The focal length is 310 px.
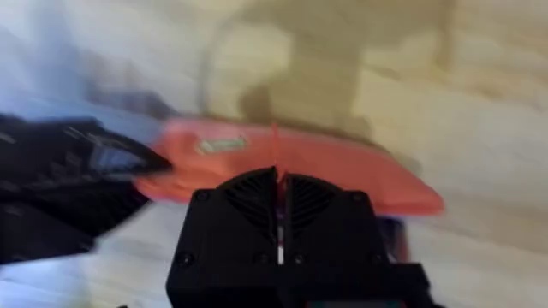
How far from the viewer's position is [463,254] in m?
0.324

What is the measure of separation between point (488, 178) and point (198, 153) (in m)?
0.267

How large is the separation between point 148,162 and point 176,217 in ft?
0.390

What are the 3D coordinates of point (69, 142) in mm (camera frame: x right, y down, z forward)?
(-126, -4, 190)

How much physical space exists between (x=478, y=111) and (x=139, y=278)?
0.377 metres

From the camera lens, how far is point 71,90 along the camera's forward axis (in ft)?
0.923

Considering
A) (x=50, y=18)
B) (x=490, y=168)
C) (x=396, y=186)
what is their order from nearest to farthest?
(x=396, y=186) → (x=50, y=18) → (x=490, y=168)

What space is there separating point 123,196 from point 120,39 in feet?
0.459

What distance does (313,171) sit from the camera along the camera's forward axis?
0.228m

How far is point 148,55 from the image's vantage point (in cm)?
27.0

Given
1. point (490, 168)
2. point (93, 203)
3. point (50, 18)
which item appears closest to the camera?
point (93, 203)

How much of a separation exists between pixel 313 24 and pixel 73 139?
19.4 centimetres

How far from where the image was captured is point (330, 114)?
0.920 ft

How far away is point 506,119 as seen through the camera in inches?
10.90

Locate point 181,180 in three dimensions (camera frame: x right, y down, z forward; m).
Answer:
(-0.068, 0.022, 0.224)

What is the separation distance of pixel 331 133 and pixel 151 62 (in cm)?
17.0

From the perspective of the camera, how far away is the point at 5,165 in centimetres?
17.7

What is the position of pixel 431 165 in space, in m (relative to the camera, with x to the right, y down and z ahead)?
(0.144, 0.015, 0.293)

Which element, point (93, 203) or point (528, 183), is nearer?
point (93, 203)

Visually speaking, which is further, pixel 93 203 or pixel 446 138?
pixel 446 138

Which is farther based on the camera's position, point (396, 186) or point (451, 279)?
point (451, 279)

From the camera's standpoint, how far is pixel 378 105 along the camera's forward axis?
0.908ft

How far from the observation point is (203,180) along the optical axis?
0.223m
